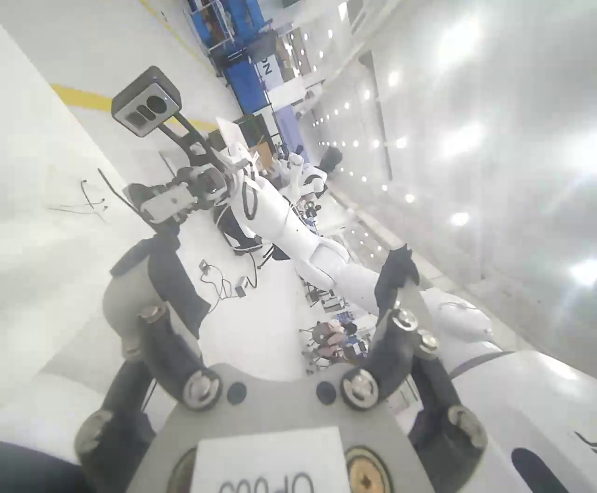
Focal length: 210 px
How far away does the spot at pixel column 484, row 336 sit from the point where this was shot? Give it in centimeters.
36.2 cm
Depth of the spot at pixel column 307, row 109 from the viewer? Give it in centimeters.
673.8 cm
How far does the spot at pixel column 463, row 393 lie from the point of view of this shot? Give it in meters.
0.268 m
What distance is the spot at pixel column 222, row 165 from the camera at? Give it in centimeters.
30.5 cm
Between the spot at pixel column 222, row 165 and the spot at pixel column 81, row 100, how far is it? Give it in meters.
1.646 m
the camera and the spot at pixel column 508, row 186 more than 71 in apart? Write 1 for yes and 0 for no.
1
